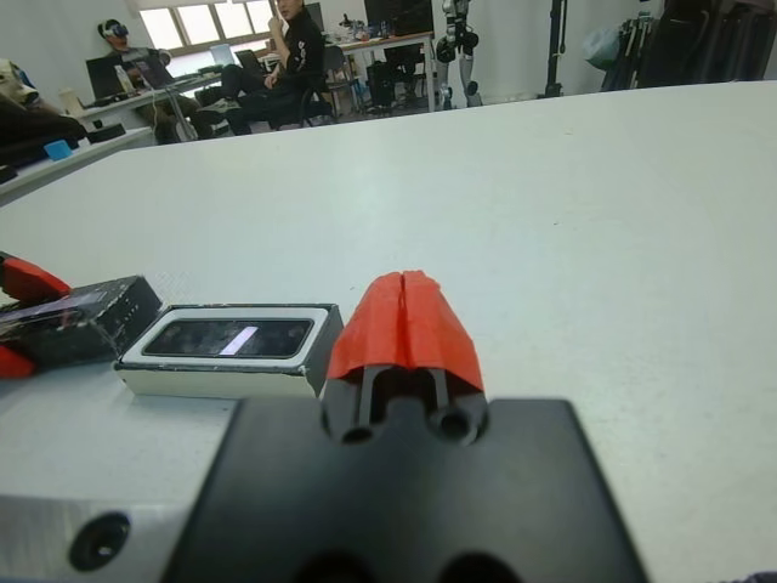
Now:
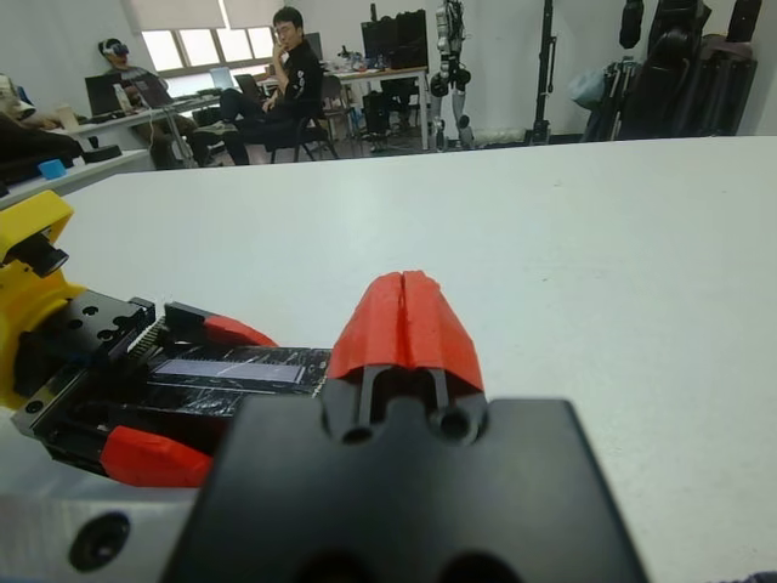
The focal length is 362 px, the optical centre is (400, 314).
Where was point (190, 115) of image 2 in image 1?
[192, 96]
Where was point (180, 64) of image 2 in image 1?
[180, 43]
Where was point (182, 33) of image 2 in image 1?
[180, 10]
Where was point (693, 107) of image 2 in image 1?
[714, 64]
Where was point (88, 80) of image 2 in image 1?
[89, 63]
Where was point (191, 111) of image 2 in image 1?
[193, 90]
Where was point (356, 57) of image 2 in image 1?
[358, 26]
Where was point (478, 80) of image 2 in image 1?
[487, 44]
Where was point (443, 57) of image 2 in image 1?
[449, 20]
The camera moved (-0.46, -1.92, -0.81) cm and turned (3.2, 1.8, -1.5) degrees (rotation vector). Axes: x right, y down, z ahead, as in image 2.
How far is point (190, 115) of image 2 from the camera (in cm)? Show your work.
Same point in image 1: (192, 96)
Lens distortion: small
Without the rotation = (192, 96) rotated by (-3.2, -1.8, 1.5) degrees = (189, 114)
Disparity in x = 189 - 190 = -1 px, too small to triangulate
Depth by eye ≈ 295.7 cm
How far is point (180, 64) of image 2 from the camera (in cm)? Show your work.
Same point in image 1: (180, 43)
Lens distortion: small
Without the rotation = (180, 43) rotated by (-3.2, -1.8, 1.5) degrees = (180, 63)
Disparity in y = 63 - 64 = -1 px, too small to triangulate
Depth by eye ≈ 335.4 cm
